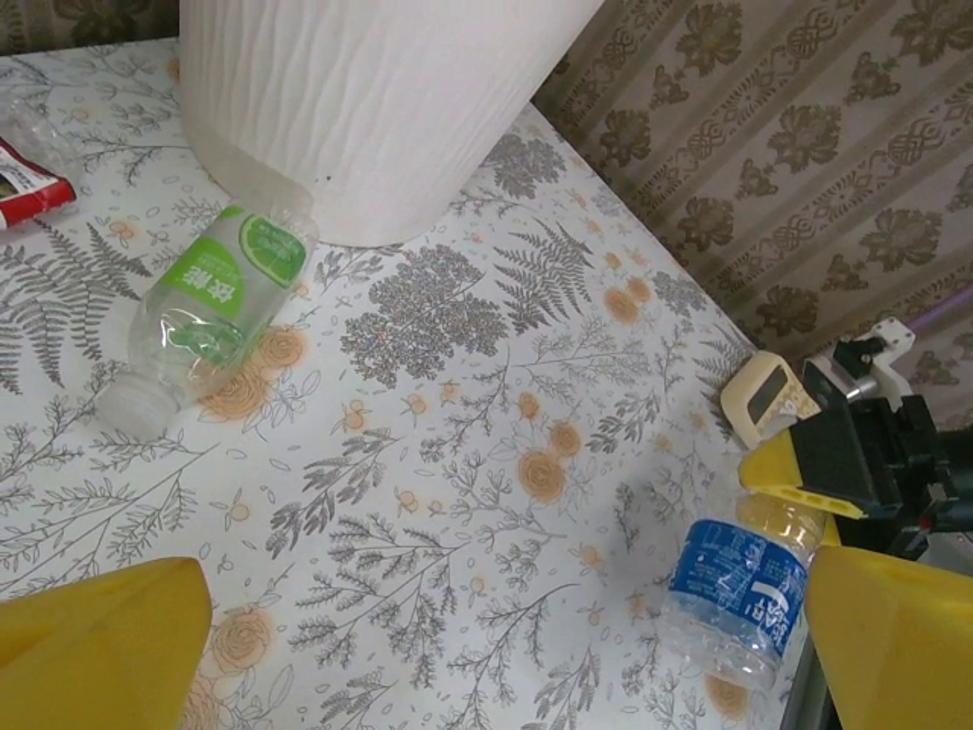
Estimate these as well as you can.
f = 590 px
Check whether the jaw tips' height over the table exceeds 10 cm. Yes
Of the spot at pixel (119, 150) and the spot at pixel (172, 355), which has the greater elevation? The spot at pixel (172, 355) is higher.
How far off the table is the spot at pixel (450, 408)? Its height is 0.0 cm.
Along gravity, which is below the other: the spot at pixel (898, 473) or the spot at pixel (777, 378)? The spot at pixel (777, 378) is lower.
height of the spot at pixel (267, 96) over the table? Its height is 10.2 cm.
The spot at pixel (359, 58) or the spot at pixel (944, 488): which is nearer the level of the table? It's the spot at pixel (359, 58).
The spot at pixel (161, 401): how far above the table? It's 4.0 cm up.
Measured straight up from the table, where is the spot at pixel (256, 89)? Its height is 10.2 cm.
